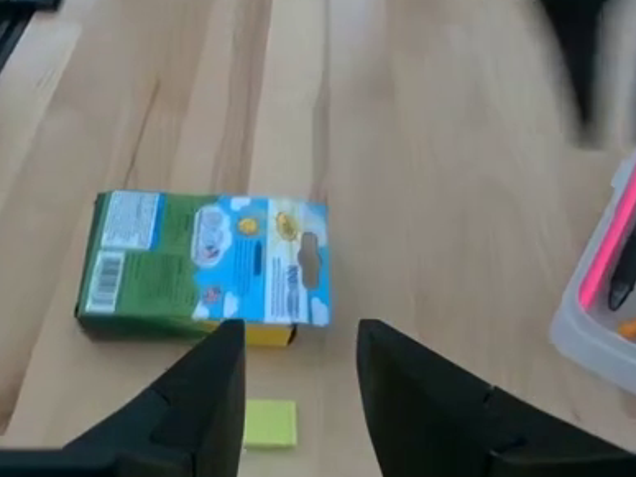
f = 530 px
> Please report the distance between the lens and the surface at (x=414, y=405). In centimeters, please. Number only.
7.9
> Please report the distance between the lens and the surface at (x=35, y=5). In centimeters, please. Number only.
38.9
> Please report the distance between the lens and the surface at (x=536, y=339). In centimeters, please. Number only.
28.1
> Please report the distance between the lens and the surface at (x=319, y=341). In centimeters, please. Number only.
26.4
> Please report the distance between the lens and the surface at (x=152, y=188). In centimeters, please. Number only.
30.6
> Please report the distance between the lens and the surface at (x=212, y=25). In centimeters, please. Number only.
40.3
